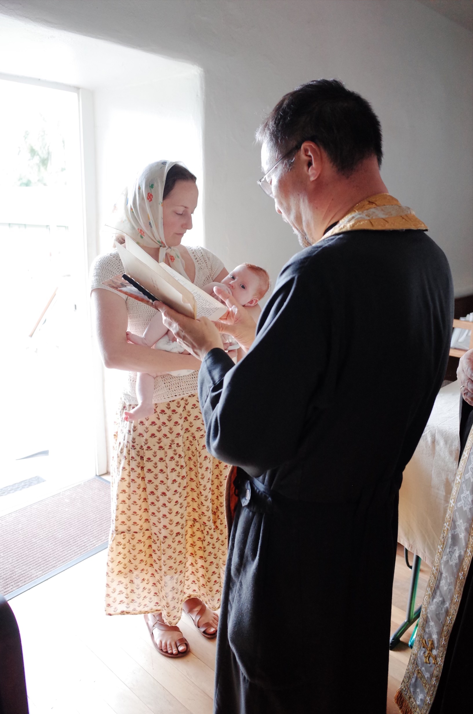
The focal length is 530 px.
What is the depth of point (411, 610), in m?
1.98
